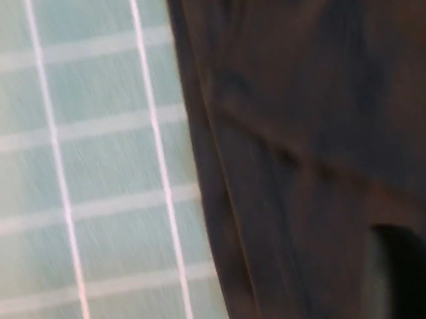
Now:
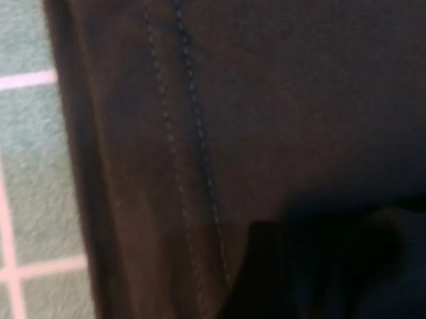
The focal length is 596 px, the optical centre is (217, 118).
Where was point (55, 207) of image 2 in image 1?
[162, 9]
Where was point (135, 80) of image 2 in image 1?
out of view
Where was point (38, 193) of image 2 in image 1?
[154, 3]
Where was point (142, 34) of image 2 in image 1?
out of view
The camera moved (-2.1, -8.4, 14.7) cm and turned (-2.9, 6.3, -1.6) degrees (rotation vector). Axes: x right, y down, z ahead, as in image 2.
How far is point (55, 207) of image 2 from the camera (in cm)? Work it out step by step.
In image 1: (162, 9)
Lens distortion: small
With the camera's turn undone = (162, 9) rotated by (2.9, -6.3, 1.6) degrees = (98, -27)
Shift in y = -27 - 207 = -234 px
Pixels from centre = -27 - 118 = -145 px
Depth = (focal length * move down - pixels from centre * move ahead) / shift = (596 * (-8.4) - (-145) * 14.7) / (-234) = (-5006.4 - (-2131.5)) / (-234) = -2874.9 / (-234) = 12.3 cm
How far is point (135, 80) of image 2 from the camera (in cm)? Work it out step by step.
In image 1: out of view, so can't triangulate
Estimated depth ~ 12.1 cm
